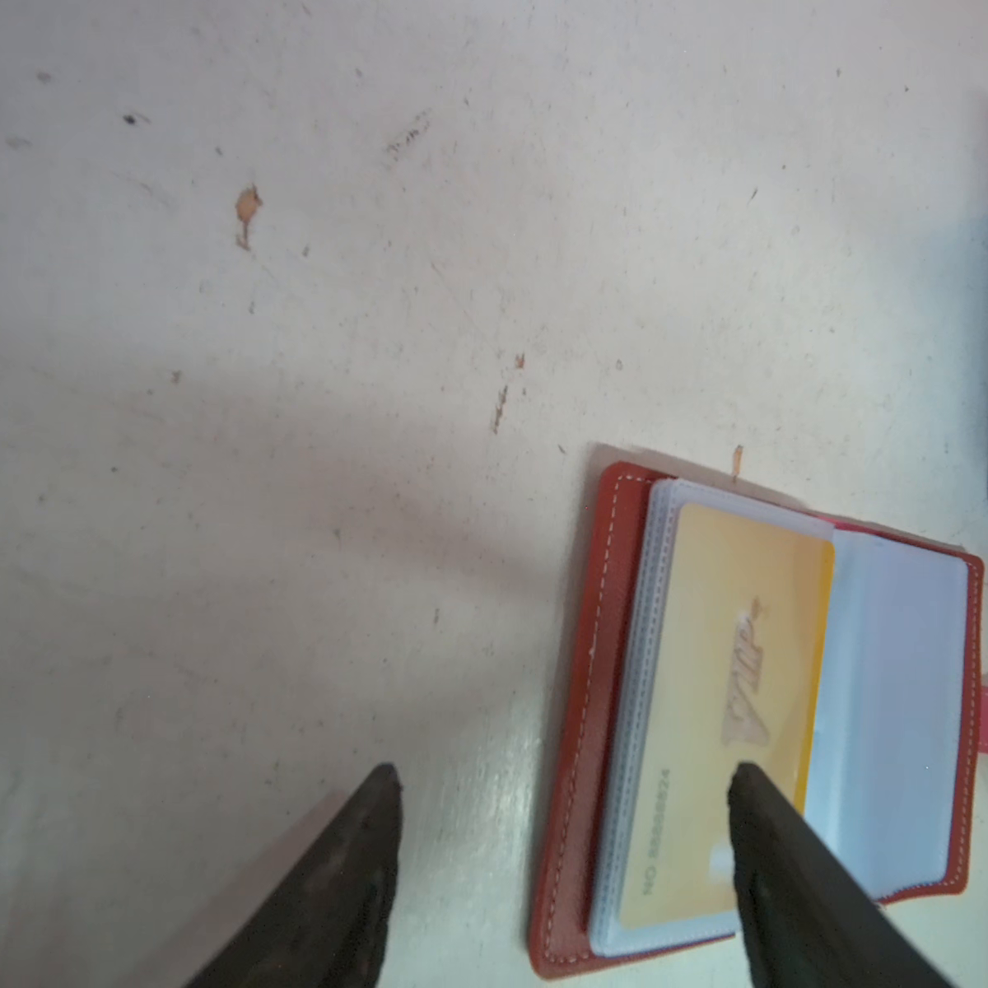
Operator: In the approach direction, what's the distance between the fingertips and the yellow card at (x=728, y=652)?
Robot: 3.9 cm
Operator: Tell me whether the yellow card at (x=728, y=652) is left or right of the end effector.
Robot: Right
